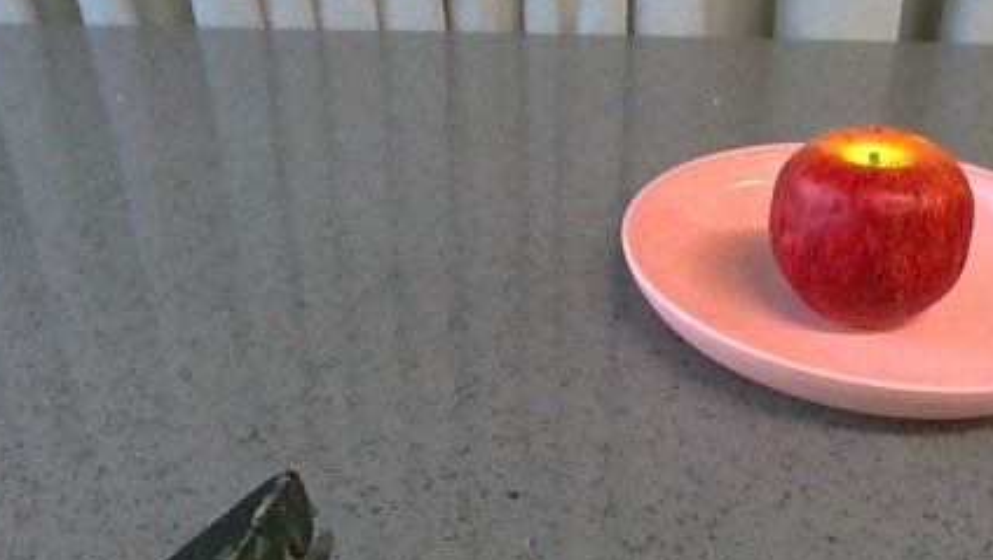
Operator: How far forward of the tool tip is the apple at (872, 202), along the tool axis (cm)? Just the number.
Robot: 20.4
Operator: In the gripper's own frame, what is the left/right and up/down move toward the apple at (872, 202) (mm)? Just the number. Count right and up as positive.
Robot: 80, -61
